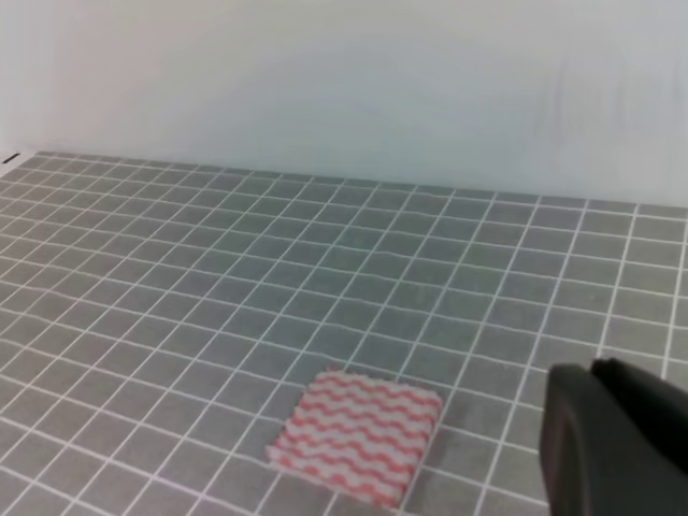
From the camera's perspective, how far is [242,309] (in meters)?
0.638

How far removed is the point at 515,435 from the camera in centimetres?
47.1

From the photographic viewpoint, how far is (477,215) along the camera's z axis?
70.0 cm

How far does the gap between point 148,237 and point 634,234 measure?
527 mm

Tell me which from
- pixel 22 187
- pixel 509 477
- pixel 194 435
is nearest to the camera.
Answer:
pixel 509 477

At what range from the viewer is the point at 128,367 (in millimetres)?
600

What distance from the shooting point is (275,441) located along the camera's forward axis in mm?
501

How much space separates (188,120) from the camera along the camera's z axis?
0.875 meters

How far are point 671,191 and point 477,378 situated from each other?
11.87 inches

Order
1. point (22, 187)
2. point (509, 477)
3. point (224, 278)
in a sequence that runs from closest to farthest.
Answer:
point (509, 477) < point (224, 278) < point (22, 187)

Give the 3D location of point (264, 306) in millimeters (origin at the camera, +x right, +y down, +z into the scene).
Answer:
(-65, 30, 635)

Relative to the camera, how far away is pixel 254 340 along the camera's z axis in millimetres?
600

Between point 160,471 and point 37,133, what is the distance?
2.401 feet

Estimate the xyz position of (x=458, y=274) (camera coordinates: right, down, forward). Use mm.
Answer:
(122, -2, 626)

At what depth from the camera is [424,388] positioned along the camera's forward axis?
1.708 feet

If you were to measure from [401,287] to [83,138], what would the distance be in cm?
61.1

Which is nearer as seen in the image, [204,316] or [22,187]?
[204,316]

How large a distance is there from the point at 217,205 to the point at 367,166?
0.191 m

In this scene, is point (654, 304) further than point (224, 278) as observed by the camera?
No

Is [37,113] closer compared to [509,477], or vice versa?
[509,477]

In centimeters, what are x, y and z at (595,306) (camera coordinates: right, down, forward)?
(22.5, 2.6, 56.2)

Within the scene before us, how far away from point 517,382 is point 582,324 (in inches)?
3.38

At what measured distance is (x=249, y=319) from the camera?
62.3cm
